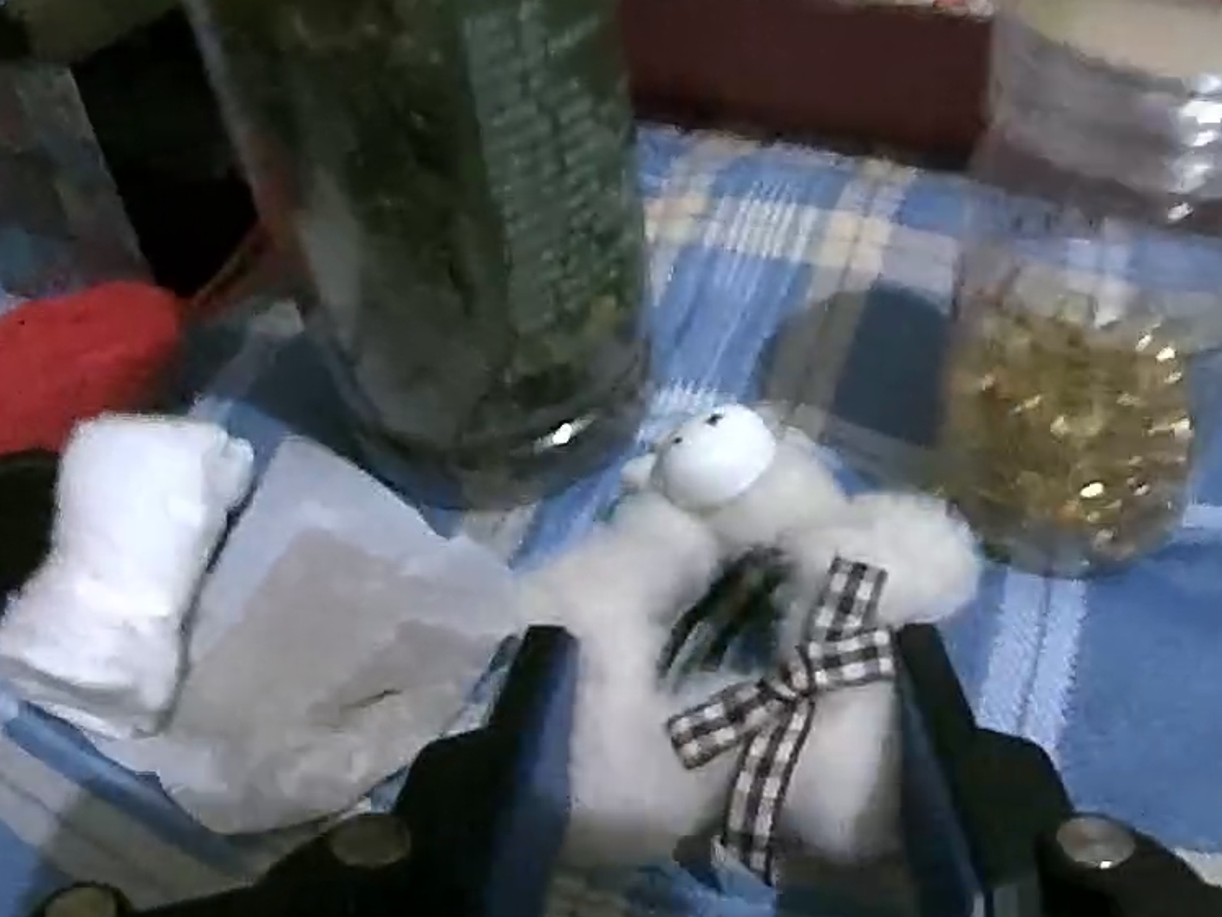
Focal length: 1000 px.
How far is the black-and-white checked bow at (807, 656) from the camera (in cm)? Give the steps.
Real size ≈ 3.1 cm
Opposite edges: (728, 788), (864, 564)
Apparent size = √((864 − 728)² + (788 − 564)²) = 262 px
Distance from the camera = focal length × real size ÷ apparent size = 1000 × 3.1 ÷ 262 = 11.8 cm
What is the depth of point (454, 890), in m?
0.070
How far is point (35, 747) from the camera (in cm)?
12.2
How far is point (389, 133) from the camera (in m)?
0.110
